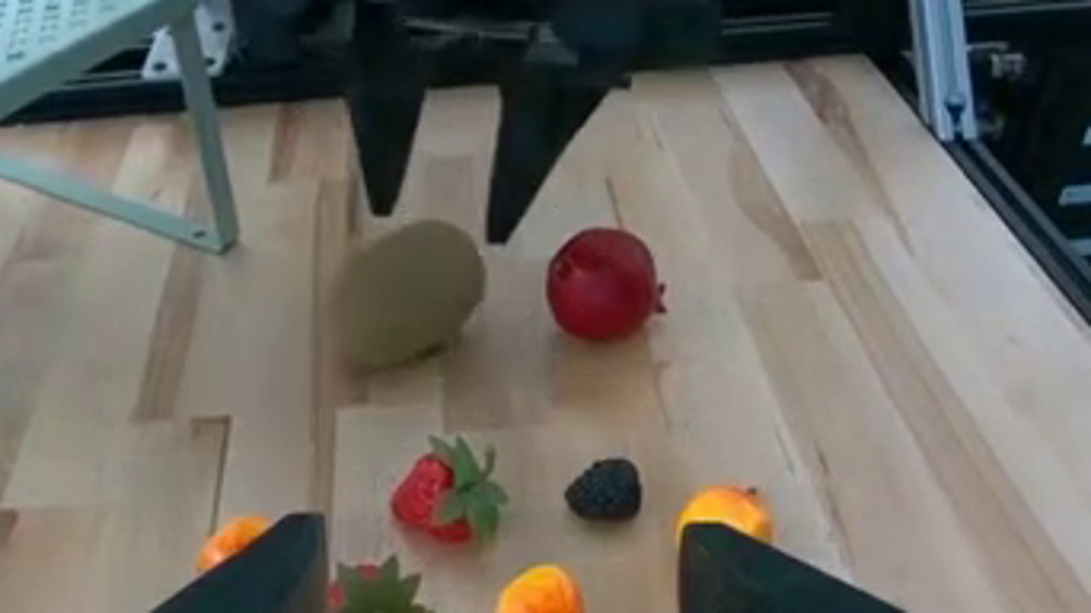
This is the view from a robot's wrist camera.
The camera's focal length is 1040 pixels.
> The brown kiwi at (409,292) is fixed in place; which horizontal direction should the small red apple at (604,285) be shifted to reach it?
left
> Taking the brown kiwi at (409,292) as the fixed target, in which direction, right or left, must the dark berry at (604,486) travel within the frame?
left
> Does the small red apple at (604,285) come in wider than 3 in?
No
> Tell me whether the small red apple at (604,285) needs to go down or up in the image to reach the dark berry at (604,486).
down
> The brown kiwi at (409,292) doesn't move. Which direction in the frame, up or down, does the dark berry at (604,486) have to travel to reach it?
up
